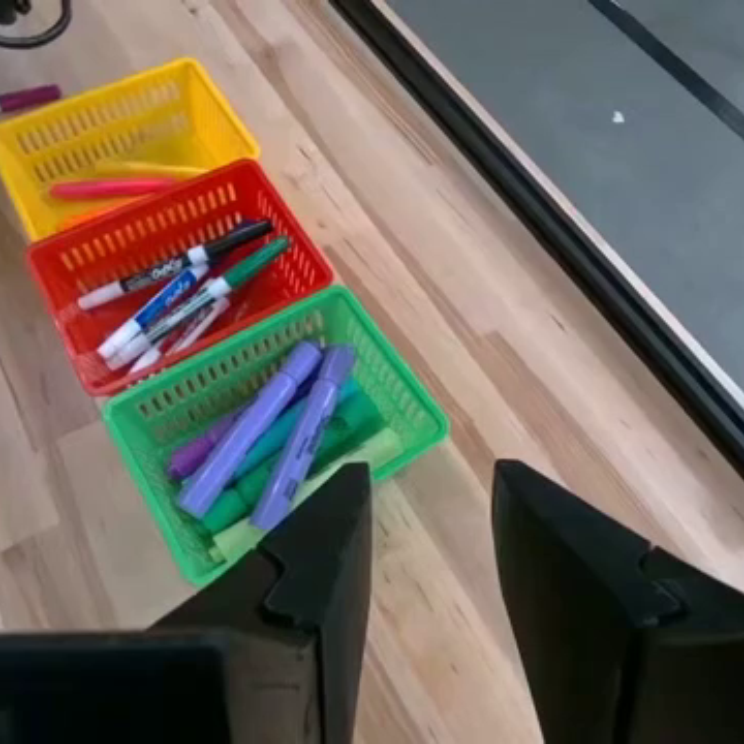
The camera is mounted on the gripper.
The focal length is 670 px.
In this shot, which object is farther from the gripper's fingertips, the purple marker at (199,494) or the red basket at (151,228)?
The red basket.
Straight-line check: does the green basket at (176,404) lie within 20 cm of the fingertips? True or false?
False.
